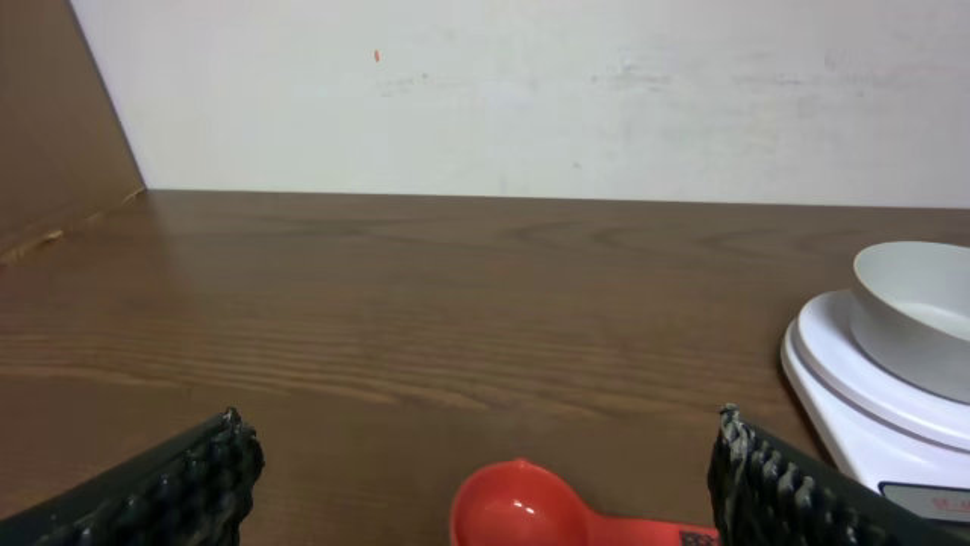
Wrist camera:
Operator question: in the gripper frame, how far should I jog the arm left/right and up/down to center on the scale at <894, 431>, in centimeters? 22.3 centimeters right, 12.3 centimeters down
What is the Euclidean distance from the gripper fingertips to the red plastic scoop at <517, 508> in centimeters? ~17.1 centimeters
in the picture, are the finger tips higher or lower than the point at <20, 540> higher
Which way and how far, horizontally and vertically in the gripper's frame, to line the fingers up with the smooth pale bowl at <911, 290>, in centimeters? 28.3 centimeters right, 8.1 centimeters down
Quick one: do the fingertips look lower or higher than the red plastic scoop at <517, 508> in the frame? higher
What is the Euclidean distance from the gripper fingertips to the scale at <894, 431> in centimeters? ~28.7 centimeters
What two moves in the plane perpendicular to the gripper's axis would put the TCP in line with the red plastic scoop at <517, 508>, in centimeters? 1.5 centimeters right, 14.0 centimeters down
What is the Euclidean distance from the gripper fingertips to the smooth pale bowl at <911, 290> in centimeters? ~36.6 centimeters
